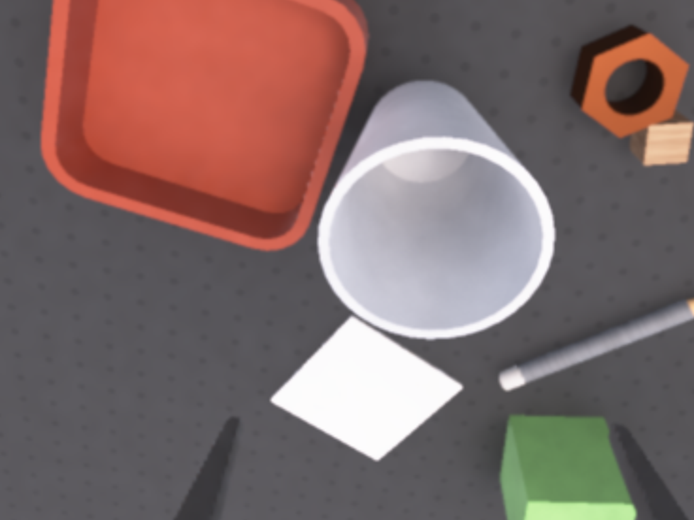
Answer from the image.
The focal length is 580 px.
> What left-right and up-down translation of the end effector aligns it with the block at <564, 494>, leaving depth alone?
right by 8.7cm and down by 18.5cm
> What's the offset between my fingertips and the nut at <645, 98>, per axis of my own frame?
right by 10.3cm, up by 1.8cm and forward by 15.8cm
> Is the cup at <434, 219> positioned to the left or right of the gripper in this frame?
right
> if the hand moves 20cm straight ahead, does it still fall short of the cup at <434, 219>
Return a boolean.
false
> Break down the path from the hand to the block at <662, 140> into its three gripper-frame parts.
right by 11.1cm, up by 0.1cm and forward by 15.1cm
> Can you tell how far the pen at <608, 340> is from the camera?
roughly 31.6cm
> Lateral shift needed to align the end effector with the tile at <366, 389>?
left by 2.0cm
